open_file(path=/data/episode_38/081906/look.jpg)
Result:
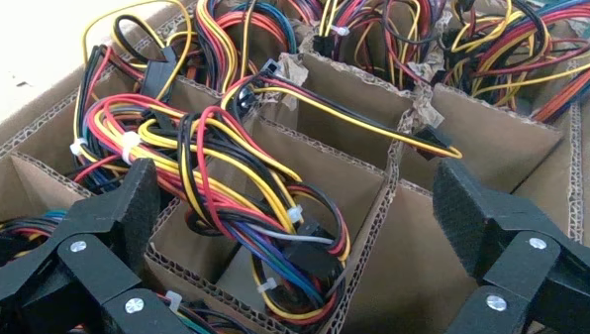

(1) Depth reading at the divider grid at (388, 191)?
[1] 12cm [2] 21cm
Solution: 2
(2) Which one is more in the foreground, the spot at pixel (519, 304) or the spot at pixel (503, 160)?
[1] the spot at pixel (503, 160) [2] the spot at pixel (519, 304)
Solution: 2
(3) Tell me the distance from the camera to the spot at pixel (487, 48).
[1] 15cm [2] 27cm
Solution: 2
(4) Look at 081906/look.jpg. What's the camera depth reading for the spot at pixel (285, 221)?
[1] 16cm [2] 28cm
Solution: 1
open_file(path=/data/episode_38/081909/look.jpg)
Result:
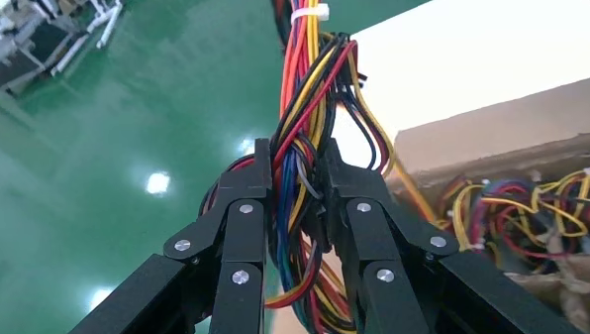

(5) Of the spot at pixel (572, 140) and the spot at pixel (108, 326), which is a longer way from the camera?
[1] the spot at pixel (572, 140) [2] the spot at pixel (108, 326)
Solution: 1
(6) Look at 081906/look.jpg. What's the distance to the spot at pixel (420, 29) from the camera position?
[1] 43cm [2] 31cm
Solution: 2
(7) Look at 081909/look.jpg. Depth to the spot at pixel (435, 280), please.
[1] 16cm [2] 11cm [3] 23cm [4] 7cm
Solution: 2
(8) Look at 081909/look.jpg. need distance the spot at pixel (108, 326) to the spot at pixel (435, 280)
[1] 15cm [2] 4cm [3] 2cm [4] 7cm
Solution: 4
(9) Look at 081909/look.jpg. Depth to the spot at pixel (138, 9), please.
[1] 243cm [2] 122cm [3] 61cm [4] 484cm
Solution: 4
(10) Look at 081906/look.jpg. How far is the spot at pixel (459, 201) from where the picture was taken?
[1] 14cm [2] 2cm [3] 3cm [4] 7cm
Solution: 1
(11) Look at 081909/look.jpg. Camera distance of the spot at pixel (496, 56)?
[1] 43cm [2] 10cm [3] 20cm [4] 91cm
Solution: 4
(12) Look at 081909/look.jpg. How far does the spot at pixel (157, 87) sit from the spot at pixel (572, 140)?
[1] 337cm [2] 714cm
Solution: 1
